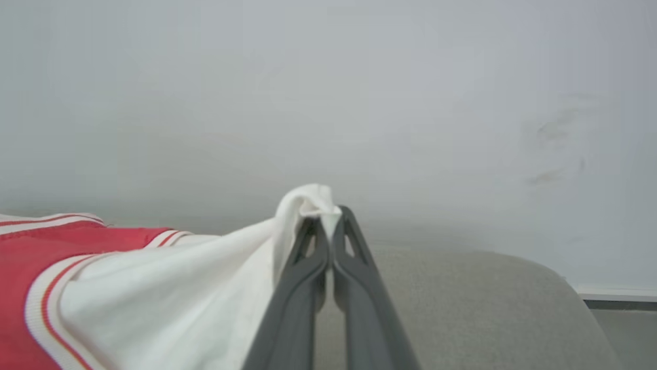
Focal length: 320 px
In camera coordinates, the plain pale wall at pixel x=327, y=63 has a depth of 441 mm.
In this image, the depth of the spot at x=652, y=185 is roughly 522 mm.
The distance from the camera to the spot at x=332, y=50 comes out to 431 mm.
In this image, the depth of the spot at x=306, y=175 is roughly 554 mm.
As the crow flies, the spot at x=332, y=50 to the plain pale wall at pixel x=327, y=63 is 18 mm.
Comparing the spot at x=51, y=147 with the spot at x=134, y=3, the nearer to the camera is the spot at x=134, y=3.
In this image, the depth of the spot at x=201, y=140 is roughly 525 mm.
